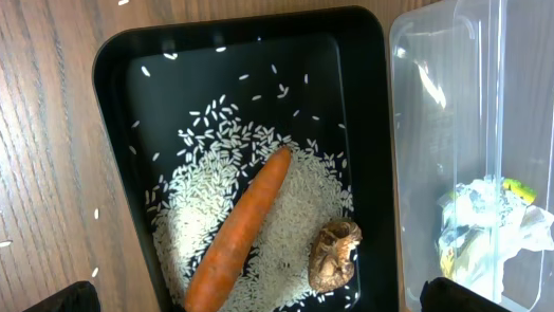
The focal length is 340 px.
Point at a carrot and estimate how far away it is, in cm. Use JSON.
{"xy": [220, 269], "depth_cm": 23.1}
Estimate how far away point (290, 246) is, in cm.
28.0
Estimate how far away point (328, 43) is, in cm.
25.9
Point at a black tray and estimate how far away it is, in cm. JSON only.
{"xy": [324, 43], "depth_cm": 25.8}
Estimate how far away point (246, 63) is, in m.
0.236
